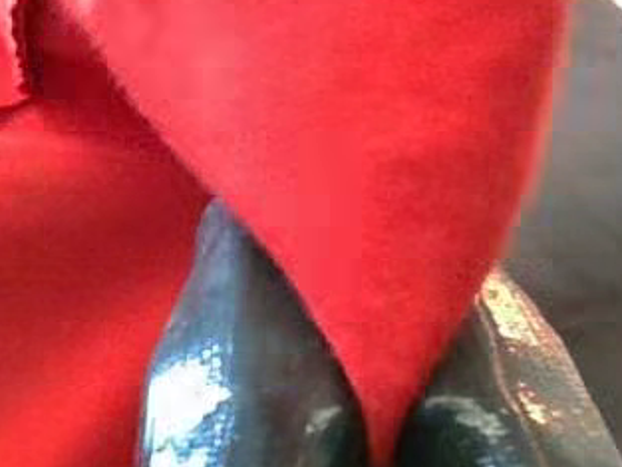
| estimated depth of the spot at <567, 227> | 51.0 centimetres. |
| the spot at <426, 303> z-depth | 6.1 centimetres. |
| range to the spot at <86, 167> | 9.3 centimetres. |
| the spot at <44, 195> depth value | 9.2 centimetres. |
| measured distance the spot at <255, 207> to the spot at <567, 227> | 47.5 centimetres. |
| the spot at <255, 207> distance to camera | 6.3 centimetres. |
